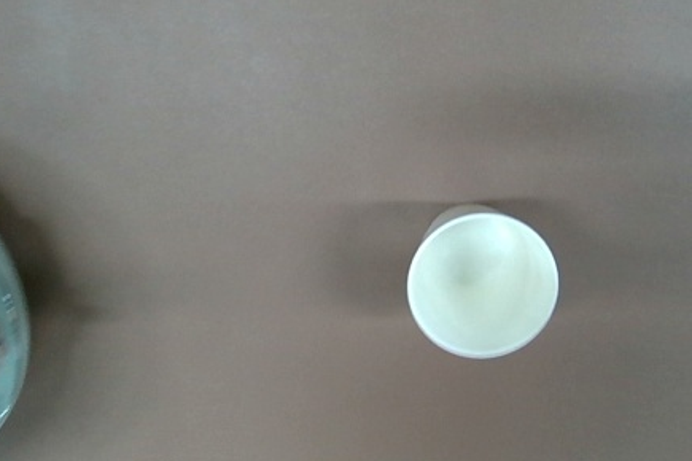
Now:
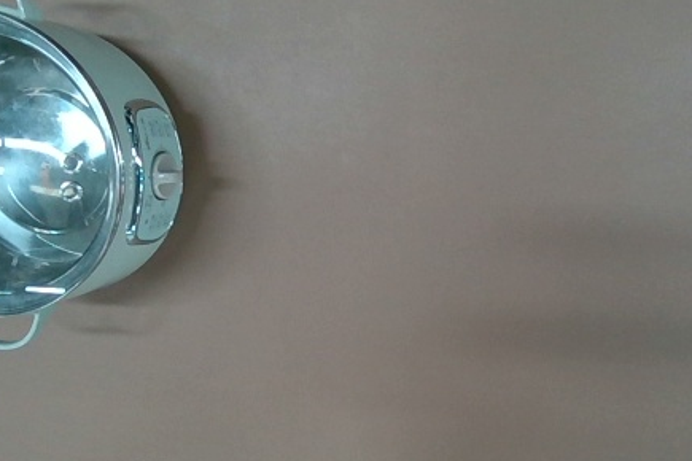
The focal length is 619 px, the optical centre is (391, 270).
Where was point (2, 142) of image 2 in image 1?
out of view
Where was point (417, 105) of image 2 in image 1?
[370, 191]
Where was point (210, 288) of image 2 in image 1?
[97, 453]
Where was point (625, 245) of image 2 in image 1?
[679, 368]
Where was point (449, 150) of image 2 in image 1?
hidden
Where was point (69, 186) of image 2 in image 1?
out of view
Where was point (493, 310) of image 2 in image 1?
out of view
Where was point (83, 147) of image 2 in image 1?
out of view
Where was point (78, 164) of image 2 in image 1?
out of view
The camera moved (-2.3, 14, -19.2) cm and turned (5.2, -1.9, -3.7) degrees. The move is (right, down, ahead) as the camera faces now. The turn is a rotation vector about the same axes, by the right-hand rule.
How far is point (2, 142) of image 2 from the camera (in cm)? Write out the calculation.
In image 1: out of view, so can't triangulate
Depth by eye ≈ 53.6 cm
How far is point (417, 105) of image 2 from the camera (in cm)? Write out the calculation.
In image 1: (370, 191)
Lens distortion: small
Without the rotation = (370, 191) rotated by (-5.2, 1.9, 3.7) degrees = (394, 247)
Shift in y = 247 - 105 = 142 px
Pixels from centre = 247 - 270 = -23 px
Depth = (focal length · move down - pixels from centre · move ahead) / shift = (619 · 14 - (-23) · (-19.2)) / 142 = (8666 - 441.6) / 142 = 8224.4 / 142 = 57.9 cm
